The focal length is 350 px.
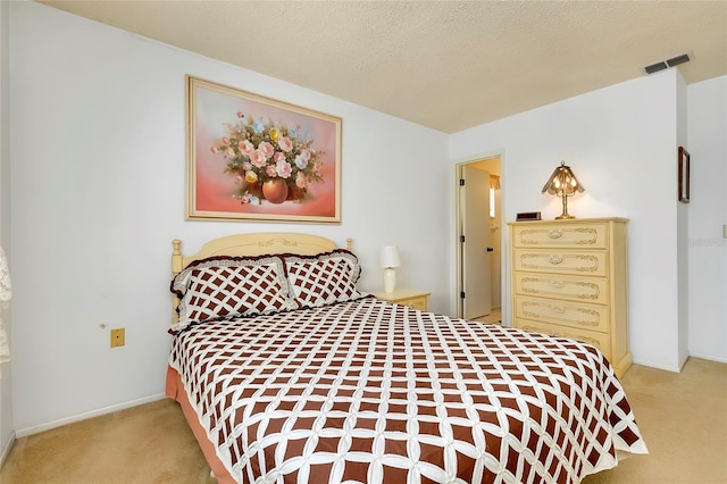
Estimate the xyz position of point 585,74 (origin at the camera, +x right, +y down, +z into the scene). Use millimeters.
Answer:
(1757, -1325, 2732)

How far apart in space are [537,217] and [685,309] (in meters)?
1.38

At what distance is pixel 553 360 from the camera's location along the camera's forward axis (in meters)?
1.31

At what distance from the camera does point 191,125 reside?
2.35 meters

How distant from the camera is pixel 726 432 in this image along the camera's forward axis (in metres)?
1.83

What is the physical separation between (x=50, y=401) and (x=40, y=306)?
20.9 inches

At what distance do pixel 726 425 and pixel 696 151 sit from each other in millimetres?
2217

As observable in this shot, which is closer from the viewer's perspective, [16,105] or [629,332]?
[16,105]

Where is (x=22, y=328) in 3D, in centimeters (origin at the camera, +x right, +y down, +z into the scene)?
(-181, 46, 183)

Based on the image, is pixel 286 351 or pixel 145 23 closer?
pixel 286 351

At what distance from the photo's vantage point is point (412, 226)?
12.5ft

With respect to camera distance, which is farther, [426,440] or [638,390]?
[638,390]

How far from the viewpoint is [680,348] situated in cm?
274

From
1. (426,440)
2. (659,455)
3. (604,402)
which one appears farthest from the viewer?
(659,455)

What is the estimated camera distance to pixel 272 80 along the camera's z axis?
2.75 m

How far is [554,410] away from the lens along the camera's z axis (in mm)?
1085

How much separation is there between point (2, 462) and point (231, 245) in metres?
1.50

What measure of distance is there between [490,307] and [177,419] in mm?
3864

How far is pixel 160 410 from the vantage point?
2.09 metres

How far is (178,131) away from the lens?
2.31 m

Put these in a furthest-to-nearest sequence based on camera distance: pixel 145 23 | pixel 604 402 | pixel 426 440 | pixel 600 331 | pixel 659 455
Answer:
pixel 600 331, pixel 145 23, pixel 659 455, pixel 604 402, pixel 426 440

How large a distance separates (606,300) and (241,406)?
2692 millimetres

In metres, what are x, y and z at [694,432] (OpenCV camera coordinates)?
(1.76, 1.01, 1.83)
